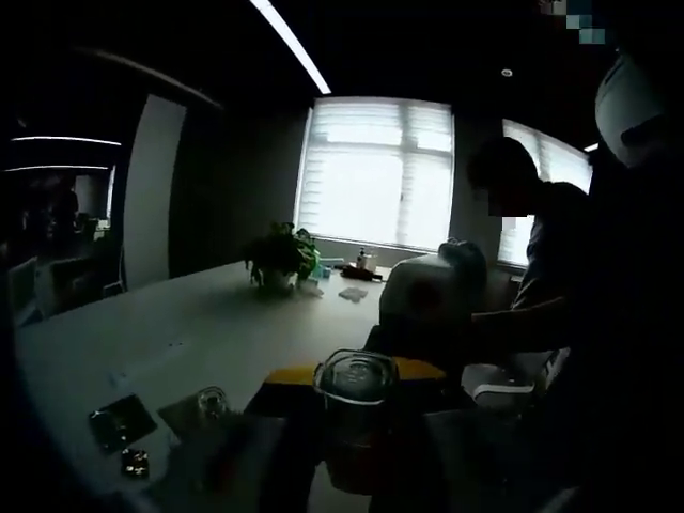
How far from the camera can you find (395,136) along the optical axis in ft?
7.418

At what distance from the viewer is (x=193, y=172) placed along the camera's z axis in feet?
8.002

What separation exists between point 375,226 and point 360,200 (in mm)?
331

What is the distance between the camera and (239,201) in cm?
268.8

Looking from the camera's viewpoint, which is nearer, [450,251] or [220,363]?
[450,251]

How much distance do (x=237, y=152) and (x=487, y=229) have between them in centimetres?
329.0

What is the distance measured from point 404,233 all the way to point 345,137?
4.309 ft

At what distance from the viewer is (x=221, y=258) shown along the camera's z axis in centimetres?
283.9

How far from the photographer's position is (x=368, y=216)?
2463mm

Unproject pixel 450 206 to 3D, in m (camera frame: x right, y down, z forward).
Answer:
(1.125, -0.536, 2.209)

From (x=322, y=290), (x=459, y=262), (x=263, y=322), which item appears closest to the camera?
(x=459, y=262)

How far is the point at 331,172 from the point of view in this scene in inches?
97.58

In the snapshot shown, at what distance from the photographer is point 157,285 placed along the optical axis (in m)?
0.848

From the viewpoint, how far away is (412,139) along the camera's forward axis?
7.291ft

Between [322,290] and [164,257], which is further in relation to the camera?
[164,257]

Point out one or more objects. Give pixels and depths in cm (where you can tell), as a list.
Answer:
- small glass jar (212, 404)
- person (534, 267)
- potted plant (280, 257): 100.0 cm

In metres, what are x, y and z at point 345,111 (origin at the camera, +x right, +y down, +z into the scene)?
(-0.005, -1.757, 2.335)

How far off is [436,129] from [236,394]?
9.131 feet
